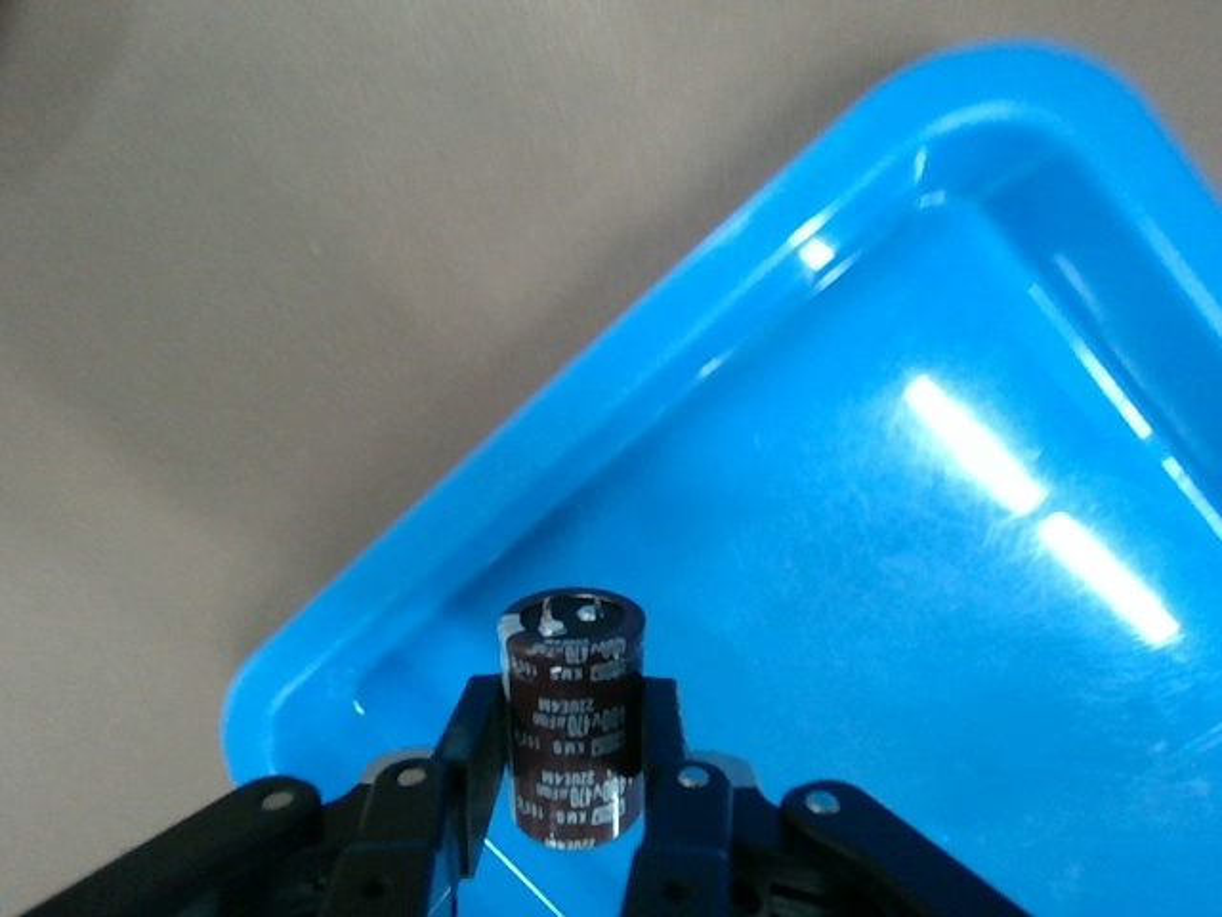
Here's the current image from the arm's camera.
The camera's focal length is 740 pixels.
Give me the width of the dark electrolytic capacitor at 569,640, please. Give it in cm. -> Roughly 2.5 cm.
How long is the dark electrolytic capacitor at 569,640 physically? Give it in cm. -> I make the dark electrolytic capacitor at 569,640 about 5.0 cm.
